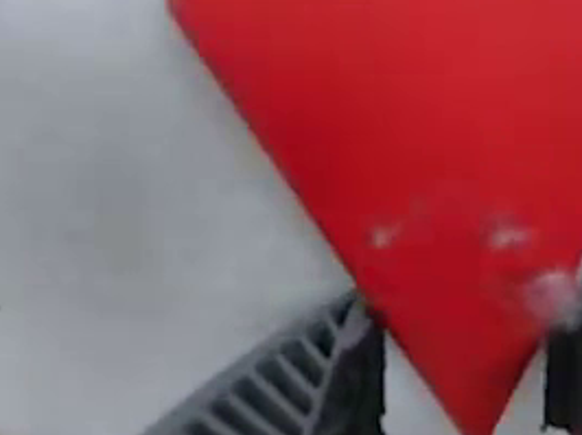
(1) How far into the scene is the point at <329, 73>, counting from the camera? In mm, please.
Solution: About 105 millimeters
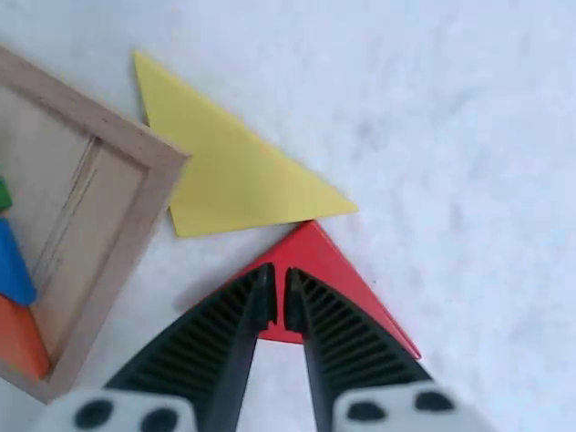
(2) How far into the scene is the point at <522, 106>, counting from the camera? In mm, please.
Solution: About 144 millimeters
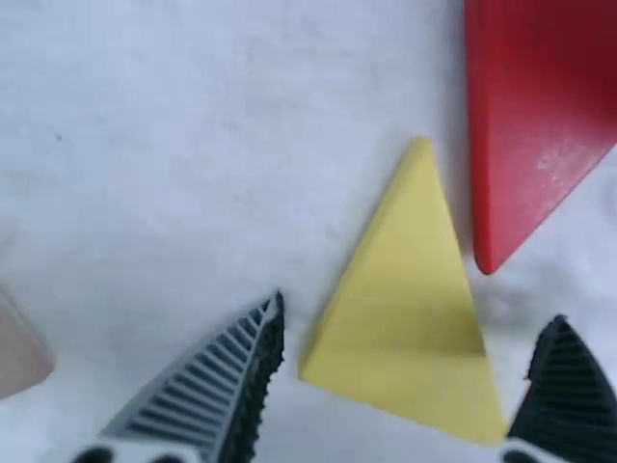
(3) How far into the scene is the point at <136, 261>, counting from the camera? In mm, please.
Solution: About 116 millimeters
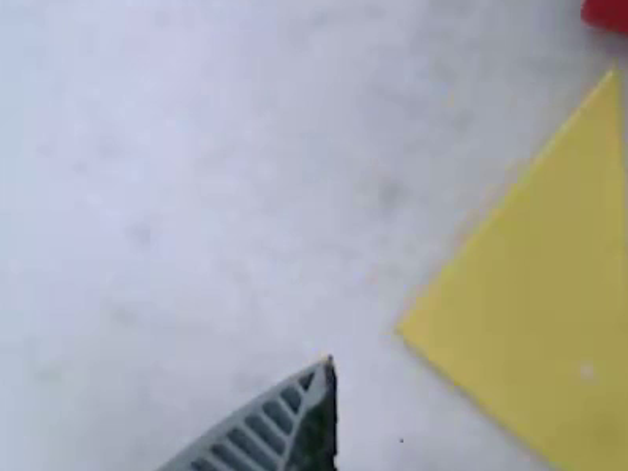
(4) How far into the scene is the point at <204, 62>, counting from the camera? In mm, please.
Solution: About 161 millimeters
